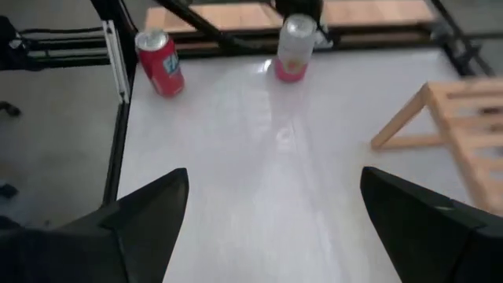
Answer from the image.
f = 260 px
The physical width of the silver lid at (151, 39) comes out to 5.2 cm.
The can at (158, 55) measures 6.1 cm across.
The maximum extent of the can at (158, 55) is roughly 12.3 cm.
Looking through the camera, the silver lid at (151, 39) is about 41.7 cm away.
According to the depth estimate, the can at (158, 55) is 42.0 cm from the camera.
